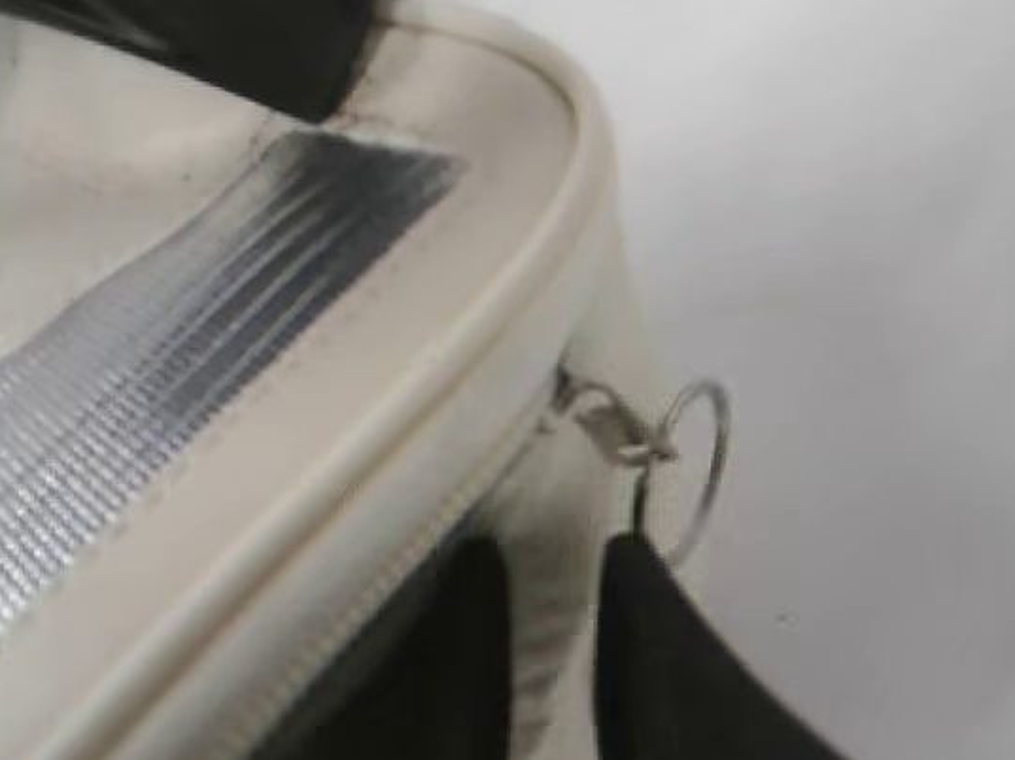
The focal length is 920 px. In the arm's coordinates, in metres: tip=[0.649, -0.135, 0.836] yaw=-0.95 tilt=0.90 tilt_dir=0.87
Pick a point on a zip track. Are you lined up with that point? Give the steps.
Zip track: pixel (314, 634)
Going straight down, the gripper lands at: (627, 673)
Error right in the picture ~ -0.012 m
Error up in the picture ~ -0.010 m (as if seen from straight overhead; perspective puts the point's pixel above the landing spot)
Picture right, in the arm's axes = (cos(yaw), sin(yaw)) = (cos(-0.95), sin(-0.95)) = (0.582, -0.813)
Picture up, in the arm's axes = (-sin(yaw), cos(yaw)) = (0.813, 0.582)
Move = error right * picture right + error up * picture up = -0.012 * (0.582, -0.813) + (-0.010) * (0.813, 0.582) = (-0.015, 0.004) m
New position = tip + move = (0.649, -0.135) + (-0.015, 0.004) = (0.634, -0.131) m
Length of the move = sqrt((-0.015)**2 + 0.004**2) = 0.016 m
Lined up (within 0.02 m)? 0.016 < 0.02, so yes
